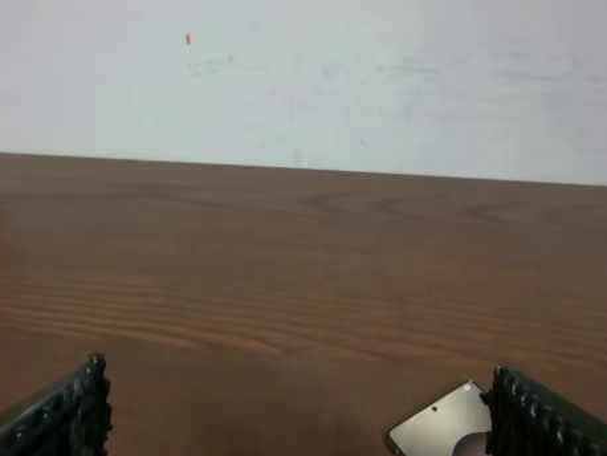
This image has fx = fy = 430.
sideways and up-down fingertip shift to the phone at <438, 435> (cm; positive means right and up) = 7.8, -14.8
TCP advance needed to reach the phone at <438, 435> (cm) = 11.0
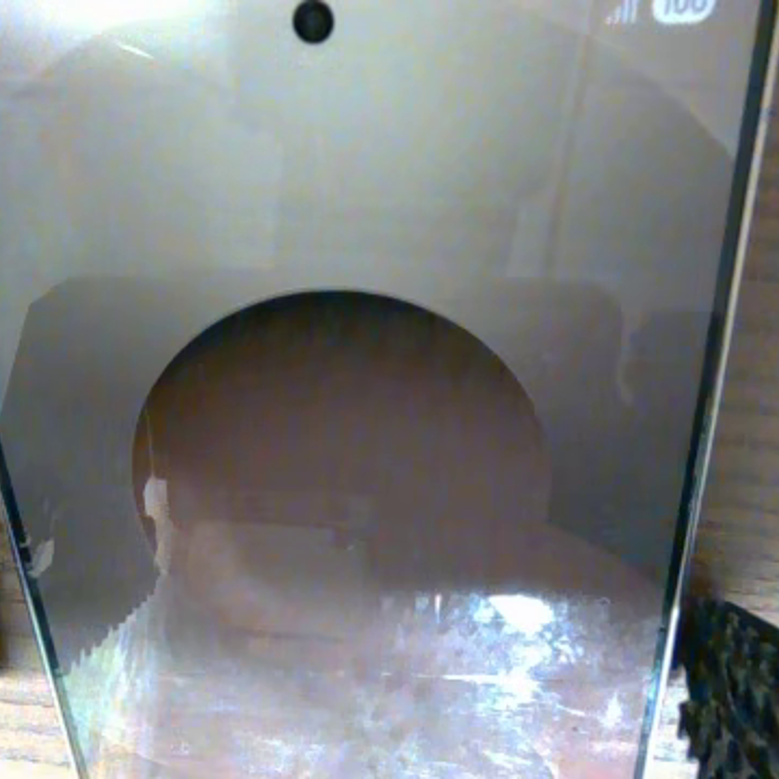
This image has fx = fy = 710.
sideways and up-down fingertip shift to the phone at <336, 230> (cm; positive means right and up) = 0.0, 5.5
